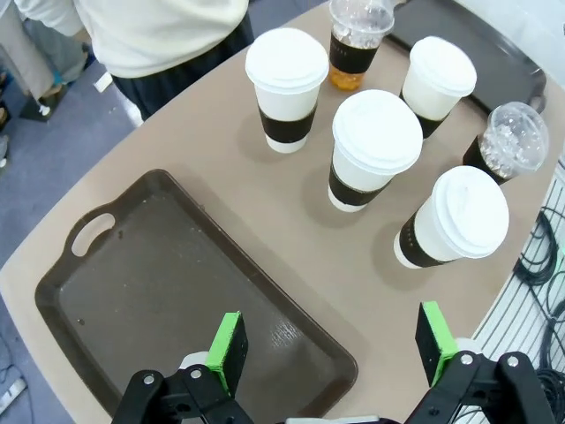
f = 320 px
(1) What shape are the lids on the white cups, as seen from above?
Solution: The lids are round.
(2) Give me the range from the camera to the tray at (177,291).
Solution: In this image, the depth of the tray at (177,291) is roughly 395 mm.
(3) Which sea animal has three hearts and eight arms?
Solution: The octopus has three hearts and eight arms.
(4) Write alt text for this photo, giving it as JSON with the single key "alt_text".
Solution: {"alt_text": "An open robot gripper with green-tipped jaws above a tan table that holds drinks cups and dark trays."}
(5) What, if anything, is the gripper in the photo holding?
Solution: The gripper isn't holding anything; its jaws are open and empty.
